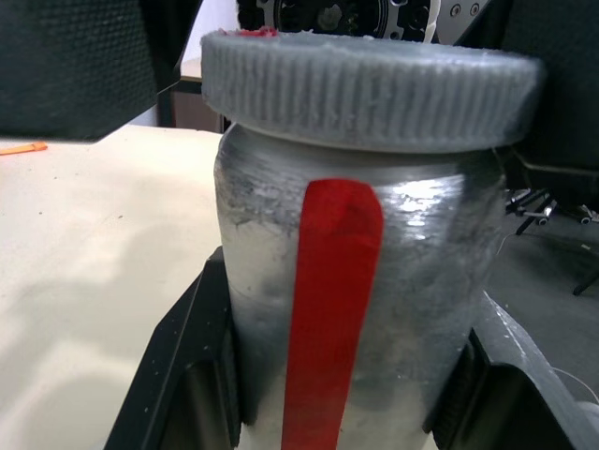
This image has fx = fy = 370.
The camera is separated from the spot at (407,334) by 2 inches.
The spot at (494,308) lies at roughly 3 inches from the camera.
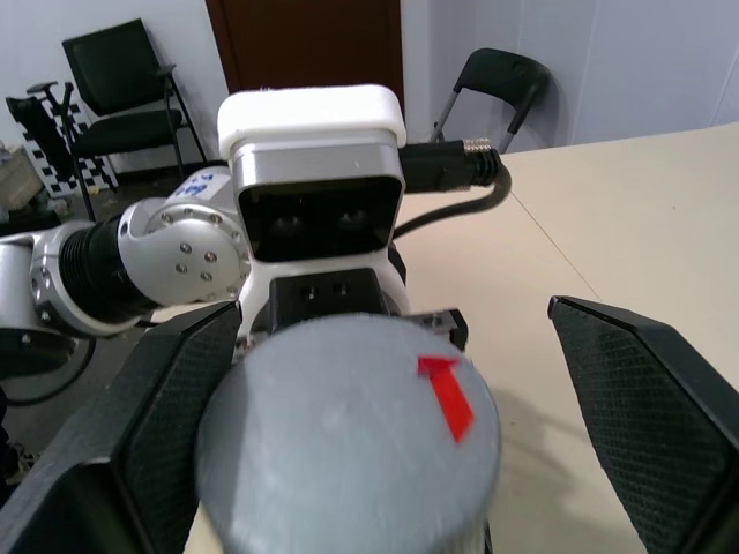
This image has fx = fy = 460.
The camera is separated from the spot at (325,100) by 4 inches.
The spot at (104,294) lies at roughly 9 inches from the camera.
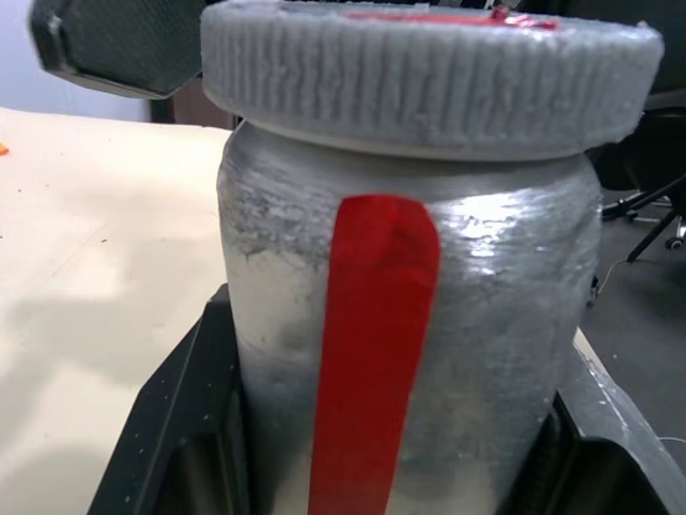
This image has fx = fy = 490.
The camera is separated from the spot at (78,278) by 13 inches.
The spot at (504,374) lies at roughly 2 inches from the camera.
